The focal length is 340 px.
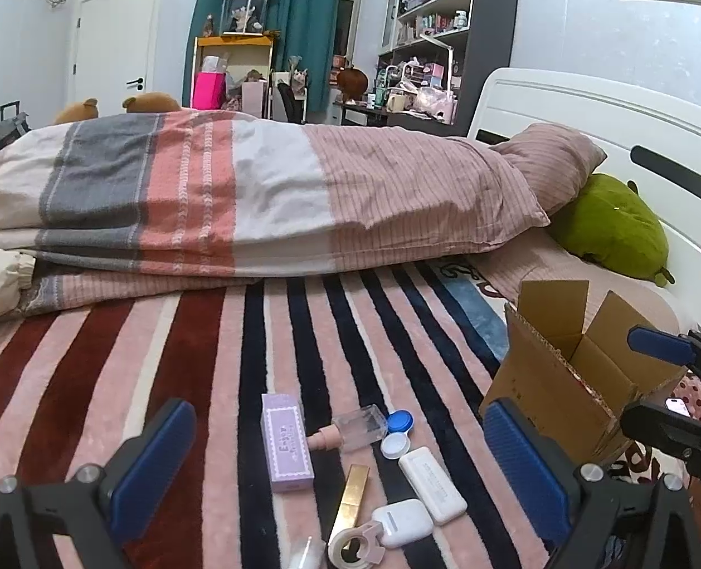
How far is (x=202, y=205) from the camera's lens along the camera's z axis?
502 millimetres

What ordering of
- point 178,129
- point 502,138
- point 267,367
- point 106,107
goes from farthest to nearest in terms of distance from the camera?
1. point 106,107
2. point 502,138
3. point 178,129
4. point 267,367

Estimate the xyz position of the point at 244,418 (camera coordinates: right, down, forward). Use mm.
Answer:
(-112, 141, 329)

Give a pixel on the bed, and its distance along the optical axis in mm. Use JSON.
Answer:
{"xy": [174, 358], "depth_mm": 382}

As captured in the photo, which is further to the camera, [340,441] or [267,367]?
[267,367]

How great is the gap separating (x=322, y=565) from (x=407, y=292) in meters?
0.47

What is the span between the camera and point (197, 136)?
1.859 feet

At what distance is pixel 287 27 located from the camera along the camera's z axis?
214.9 centimetres

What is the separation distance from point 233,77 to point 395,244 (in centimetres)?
251.5

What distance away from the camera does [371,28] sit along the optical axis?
2.34 m

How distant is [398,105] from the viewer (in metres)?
1.49

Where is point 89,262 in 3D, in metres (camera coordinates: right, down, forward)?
(-0.405, -0.040, 0.420)

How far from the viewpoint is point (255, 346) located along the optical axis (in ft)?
1.43

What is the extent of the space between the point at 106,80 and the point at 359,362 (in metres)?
3.28

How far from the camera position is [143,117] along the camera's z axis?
0.52 m

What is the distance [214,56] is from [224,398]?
2627 mm

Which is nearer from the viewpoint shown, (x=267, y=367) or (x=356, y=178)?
(x=267, y=367)

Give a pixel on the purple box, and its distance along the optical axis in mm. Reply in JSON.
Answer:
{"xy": [285, 441], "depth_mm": 287}

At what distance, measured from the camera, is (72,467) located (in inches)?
8.43
